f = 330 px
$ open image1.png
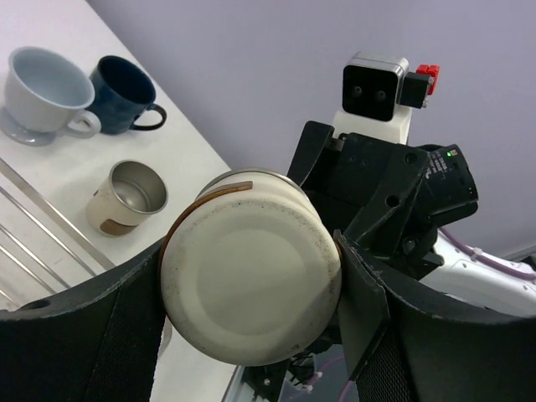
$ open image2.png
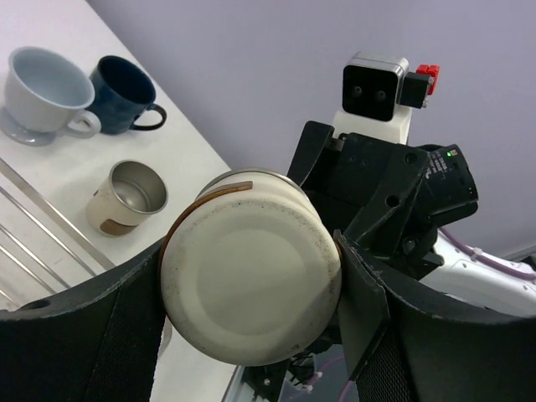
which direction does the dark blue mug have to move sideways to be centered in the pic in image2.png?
Right

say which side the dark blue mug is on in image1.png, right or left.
Left

